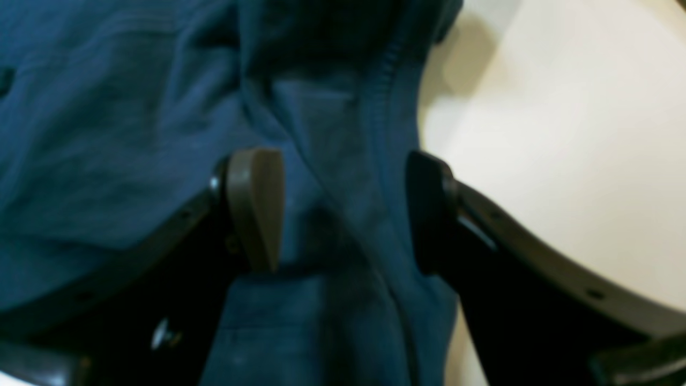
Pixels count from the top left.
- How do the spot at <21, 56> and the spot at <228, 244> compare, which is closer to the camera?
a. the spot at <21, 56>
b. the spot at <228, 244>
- b
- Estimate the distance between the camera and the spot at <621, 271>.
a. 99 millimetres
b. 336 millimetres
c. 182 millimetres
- c
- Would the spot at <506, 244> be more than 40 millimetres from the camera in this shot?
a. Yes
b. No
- a
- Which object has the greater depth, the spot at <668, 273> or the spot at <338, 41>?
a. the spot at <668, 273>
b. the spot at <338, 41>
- a
